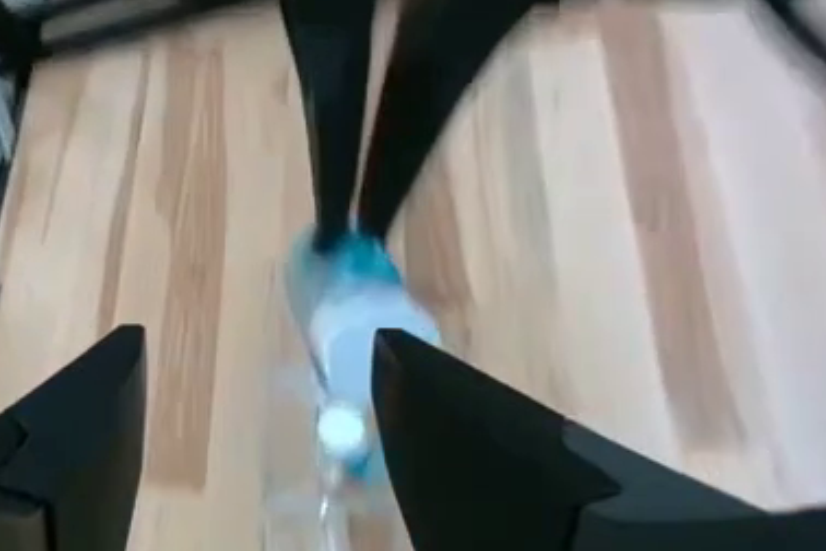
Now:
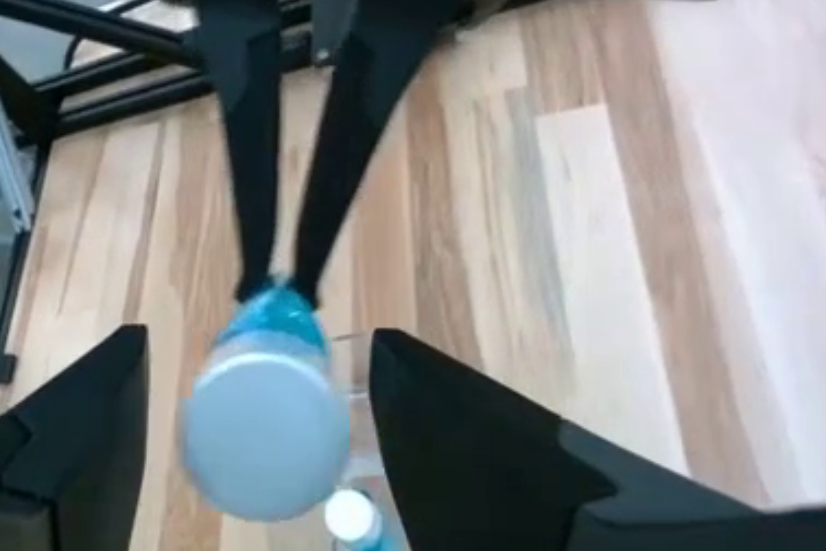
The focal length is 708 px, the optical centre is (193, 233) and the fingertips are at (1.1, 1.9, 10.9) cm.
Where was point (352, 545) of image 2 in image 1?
[341, 459]
